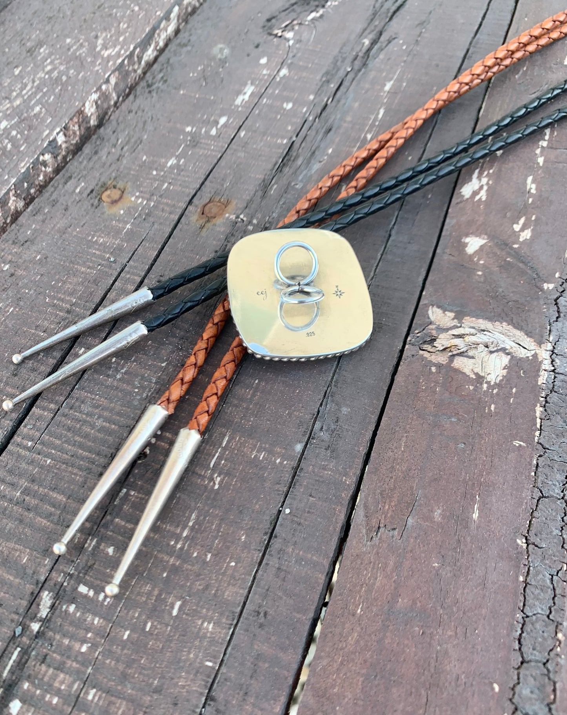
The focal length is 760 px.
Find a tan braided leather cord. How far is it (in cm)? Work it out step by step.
Pixel: (196, 357)
Endpoints: (166, 409), (227, 296)
Size in the image = √((227 - 166)² + (409 - 296)²) = 128 px
Actual size ≈ 4.1 cm
Depth = focal length · actual size / size in the image = 760 · 4.1 / 128 = 24.3 cm
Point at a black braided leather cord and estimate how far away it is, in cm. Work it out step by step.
Pixel: (186, 304)
Endpoints: (146, 327), (226, 281)
Size in the image = √((226 - 146)² + (327 - 281)²) = 92 px
Actual size ≈ 3.0 cm
Depth = focal length · actual size / size in the image = 760 · 3.0 / 92 = 24.8 cm
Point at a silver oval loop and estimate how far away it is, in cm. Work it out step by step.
Pixel: (301, 294)
Endpoints: (279, 295), (324, 294)
Size in the image = √((324 - 279)² + (295 - 294)²) = 45 px
Actual size ≈ 1.4 cm
Depth = focal length · actual size / size in the image = 760 · 1.4 / 45 = 23.6 cm
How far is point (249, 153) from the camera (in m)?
0.30
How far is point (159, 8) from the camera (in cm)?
32.3
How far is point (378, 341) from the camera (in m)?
0.25
